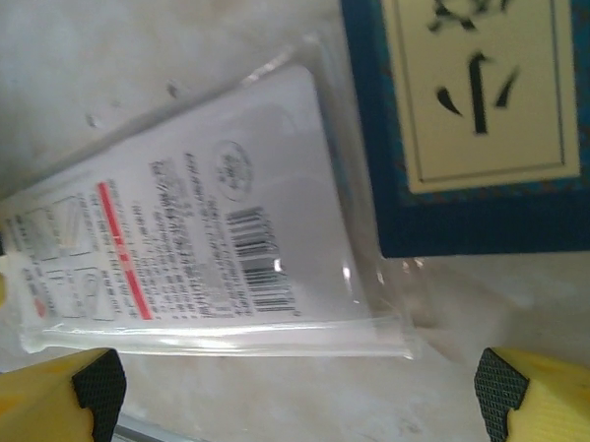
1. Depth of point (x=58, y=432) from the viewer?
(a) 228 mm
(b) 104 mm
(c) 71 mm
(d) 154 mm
(c) 71 mm
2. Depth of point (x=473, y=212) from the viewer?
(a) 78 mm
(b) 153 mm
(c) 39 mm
(a) 78 mm
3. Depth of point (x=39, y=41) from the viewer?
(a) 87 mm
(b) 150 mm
(b) 150 mm
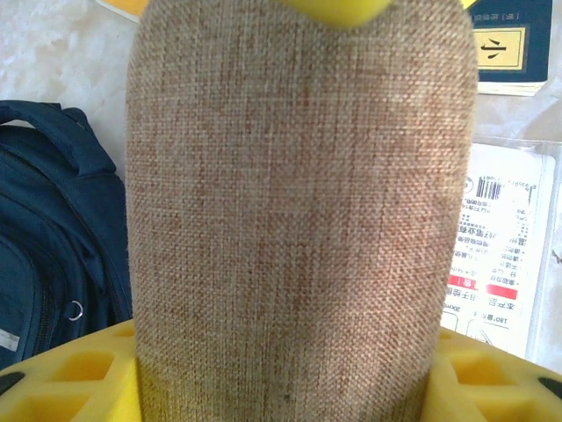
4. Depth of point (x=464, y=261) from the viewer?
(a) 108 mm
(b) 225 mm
(b) 225 mm
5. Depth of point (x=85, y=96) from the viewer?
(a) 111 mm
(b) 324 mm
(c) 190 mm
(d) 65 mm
(b) 324 mm
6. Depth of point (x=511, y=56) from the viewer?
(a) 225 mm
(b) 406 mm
(a) 225 mm
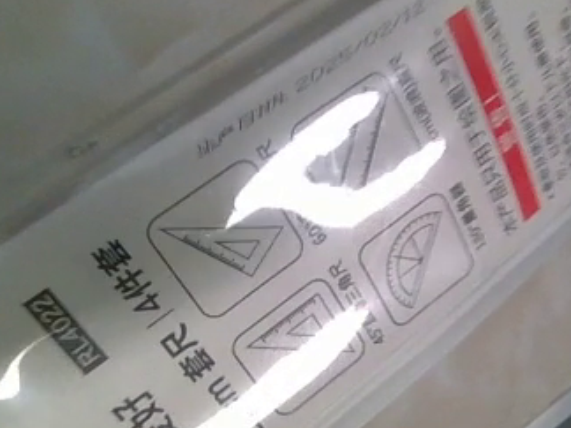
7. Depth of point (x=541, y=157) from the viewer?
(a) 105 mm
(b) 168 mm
(b) 168 mm
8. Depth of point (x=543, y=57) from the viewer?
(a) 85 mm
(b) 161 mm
(b) 161 mm
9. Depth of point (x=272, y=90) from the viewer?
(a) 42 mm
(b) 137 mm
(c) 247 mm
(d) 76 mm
(b) 137 mm
